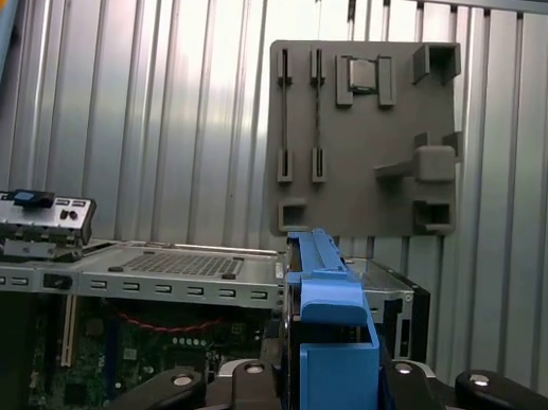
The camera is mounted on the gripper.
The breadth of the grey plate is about 204 mm.
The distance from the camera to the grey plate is 461 mm.
